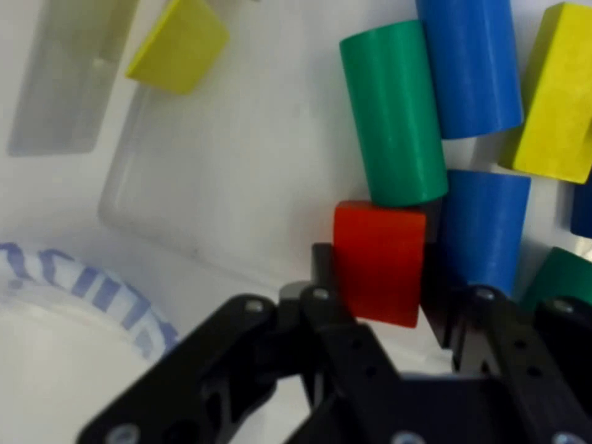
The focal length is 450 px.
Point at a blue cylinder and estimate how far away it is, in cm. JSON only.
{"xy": [483, 227], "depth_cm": 16.6}
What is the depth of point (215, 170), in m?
0.19
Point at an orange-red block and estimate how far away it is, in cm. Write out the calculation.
Pixel: (378, 266)
Edges: (372, 319), (381, 207)
Span in the image = √((381 - 372)² + (319 - 207)²) = 112 px
Physical span ≈ 4.2 cm
Depth = focal length × physical span / span in the image = 450 × 4.2 / 112 = 16.9 cm
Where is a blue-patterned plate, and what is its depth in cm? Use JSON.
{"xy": [123, 309], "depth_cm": 16.4}
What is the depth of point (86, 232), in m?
0.20
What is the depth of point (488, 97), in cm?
15.5
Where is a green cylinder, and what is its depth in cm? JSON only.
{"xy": [397, 116], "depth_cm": 15.9}
